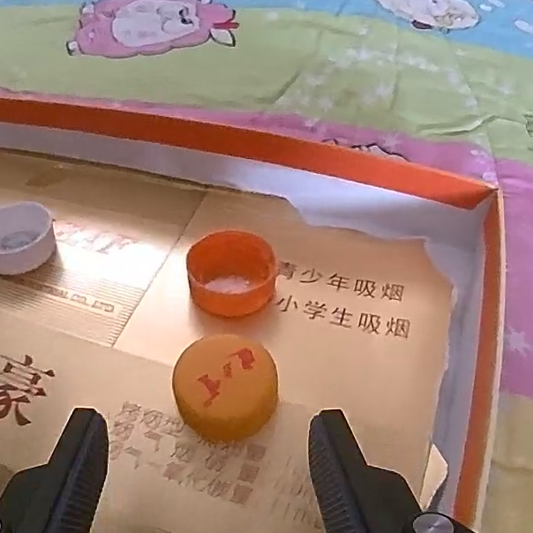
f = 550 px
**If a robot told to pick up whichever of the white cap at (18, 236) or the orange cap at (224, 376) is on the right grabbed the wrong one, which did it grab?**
the white cap

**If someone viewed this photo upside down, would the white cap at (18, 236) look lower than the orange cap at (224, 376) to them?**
yes

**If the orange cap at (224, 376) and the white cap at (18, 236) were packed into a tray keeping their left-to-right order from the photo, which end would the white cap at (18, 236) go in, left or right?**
left

